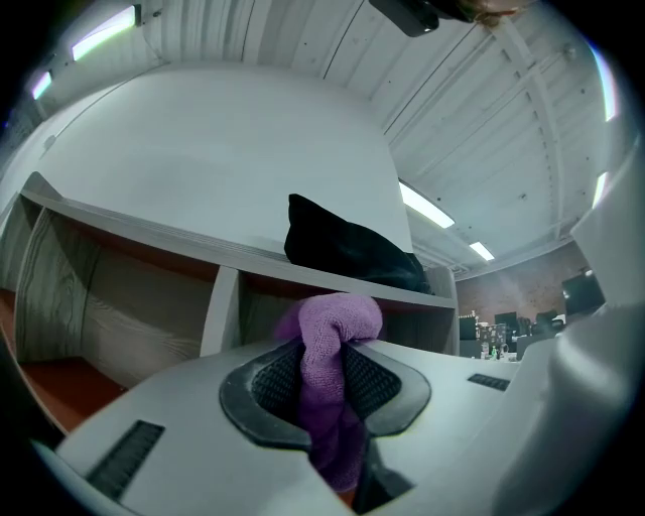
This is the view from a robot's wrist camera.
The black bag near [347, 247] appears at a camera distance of 18 centimeters.
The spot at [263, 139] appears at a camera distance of 31 centimeters.
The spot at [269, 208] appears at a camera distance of 26 centimeters.
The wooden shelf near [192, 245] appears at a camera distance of 8 centimeters.
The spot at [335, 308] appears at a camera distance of 9 centimeters.
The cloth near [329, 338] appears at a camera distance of 8 centimeters.
